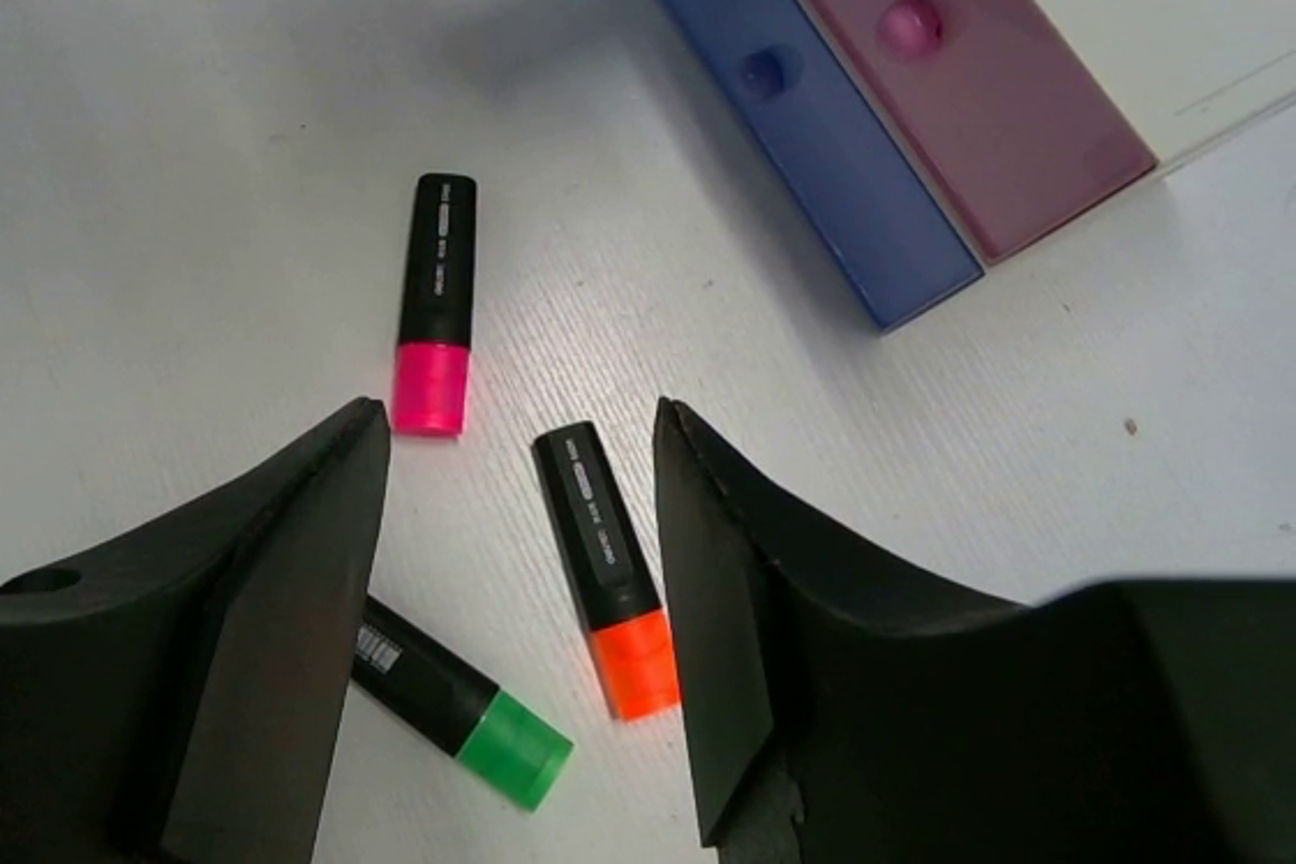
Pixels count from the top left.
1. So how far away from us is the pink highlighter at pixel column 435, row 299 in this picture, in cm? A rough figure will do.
The camera is 34 centimeters from the pink highlighter at pixel column 435, row 299.
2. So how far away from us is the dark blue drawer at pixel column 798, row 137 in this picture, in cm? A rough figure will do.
The camera is 36 centimeters from the dark blue drawer at pixel column 798, row 137.
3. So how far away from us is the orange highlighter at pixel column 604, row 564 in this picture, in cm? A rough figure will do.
The camera is 32 centimeters from the orange highlighter at pixel column 604, row 564.
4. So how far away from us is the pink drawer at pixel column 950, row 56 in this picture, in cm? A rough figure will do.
The camera is 27 centimeters from the pink drawer at pixel column 950, row 56.
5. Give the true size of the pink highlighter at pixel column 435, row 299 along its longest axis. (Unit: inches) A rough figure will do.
Best guess, 4 inches.
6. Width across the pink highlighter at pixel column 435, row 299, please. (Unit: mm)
Maybe 26 millimeters.
